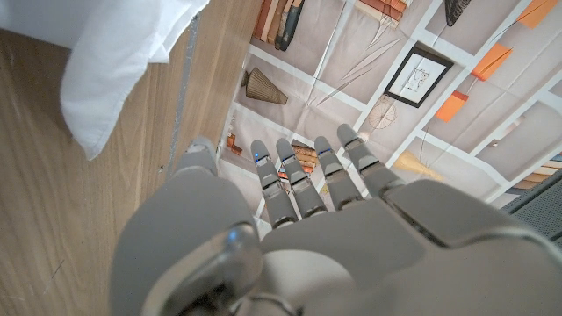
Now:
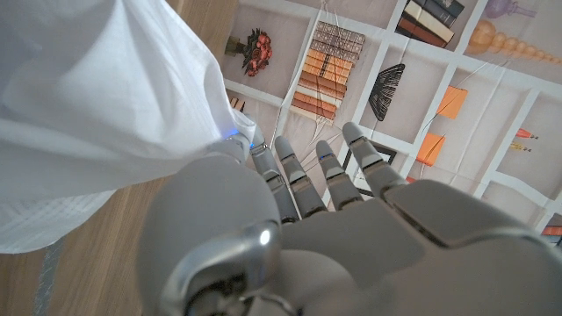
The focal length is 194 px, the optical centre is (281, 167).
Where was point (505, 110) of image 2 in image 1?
out of view
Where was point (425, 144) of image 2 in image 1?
[487, 56]
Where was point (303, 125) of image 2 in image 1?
[365, 25]
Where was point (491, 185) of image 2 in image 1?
[536, 105]
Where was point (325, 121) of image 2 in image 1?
[389, 22]
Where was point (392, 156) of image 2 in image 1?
[447, 67]
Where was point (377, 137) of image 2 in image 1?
[439, 45]
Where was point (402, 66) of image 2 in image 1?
out of view
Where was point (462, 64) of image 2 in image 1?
out of view
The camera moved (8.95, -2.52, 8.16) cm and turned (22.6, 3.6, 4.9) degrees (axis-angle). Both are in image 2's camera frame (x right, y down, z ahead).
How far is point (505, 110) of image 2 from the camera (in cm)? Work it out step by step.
Match in image 1: out of view, so can't triangulate
Depth by eye ≈ 39.8 cm
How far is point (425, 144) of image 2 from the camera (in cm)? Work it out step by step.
Match in image 1: (487, 56)
Lens distortion: small, but non-square pixels can throw off triangulation
Depth by eye ≈ 42.2 cm
